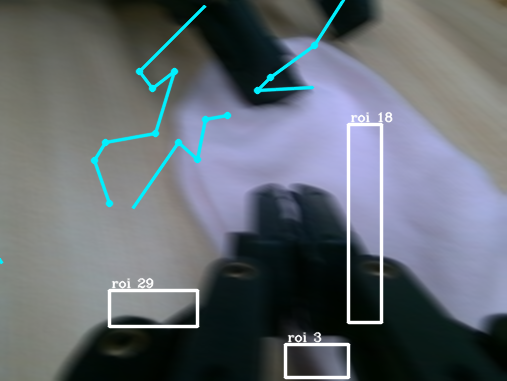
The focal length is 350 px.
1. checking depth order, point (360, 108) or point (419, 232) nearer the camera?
Point (419, 232)
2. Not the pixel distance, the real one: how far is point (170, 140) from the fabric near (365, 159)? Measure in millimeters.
74 millimetres
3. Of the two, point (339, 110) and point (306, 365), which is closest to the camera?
Point (306, 365)
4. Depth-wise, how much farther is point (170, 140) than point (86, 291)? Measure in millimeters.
31 millimetres
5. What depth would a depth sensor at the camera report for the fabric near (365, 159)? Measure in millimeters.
114 millimetres
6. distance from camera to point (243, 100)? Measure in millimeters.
129 millimetres
